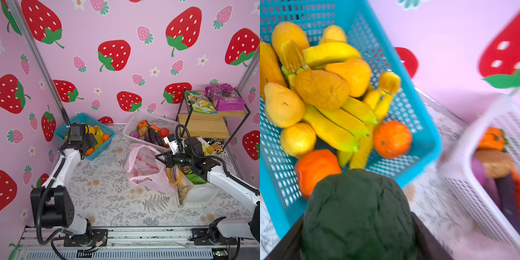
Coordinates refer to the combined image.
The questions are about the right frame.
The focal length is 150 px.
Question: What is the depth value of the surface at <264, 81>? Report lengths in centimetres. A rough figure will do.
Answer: roughly 21 cm

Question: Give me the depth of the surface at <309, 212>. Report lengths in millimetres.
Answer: roughly 60 mm

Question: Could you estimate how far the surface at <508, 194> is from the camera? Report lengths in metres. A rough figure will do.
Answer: roughly 0.40 m

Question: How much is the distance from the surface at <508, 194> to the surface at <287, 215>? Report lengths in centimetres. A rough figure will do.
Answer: roughly 47 cm

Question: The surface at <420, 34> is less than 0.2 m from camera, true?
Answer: no

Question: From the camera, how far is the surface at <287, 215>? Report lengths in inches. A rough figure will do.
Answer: roughly 5 in

